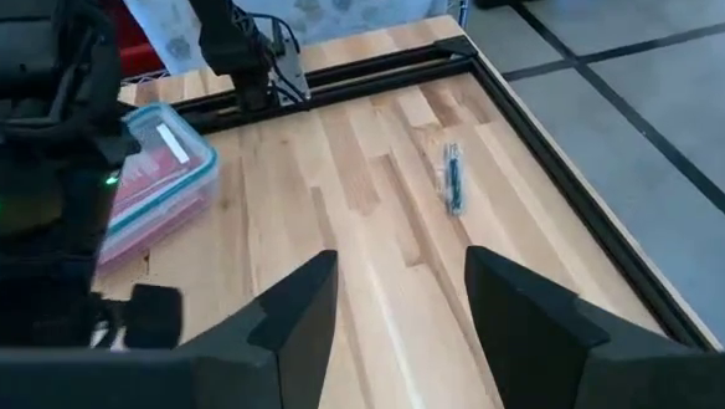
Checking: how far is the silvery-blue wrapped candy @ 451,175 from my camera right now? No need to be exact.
55cm
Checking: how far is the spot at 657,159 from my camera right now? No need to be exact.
159cm
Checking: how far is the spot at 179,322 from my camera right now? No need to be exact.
30cm
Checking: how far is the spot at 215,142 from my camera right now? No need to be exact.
64cm
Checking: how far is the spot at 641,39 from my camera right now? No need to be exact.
208cm
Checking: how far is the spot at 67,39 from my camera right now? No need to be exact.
22cm
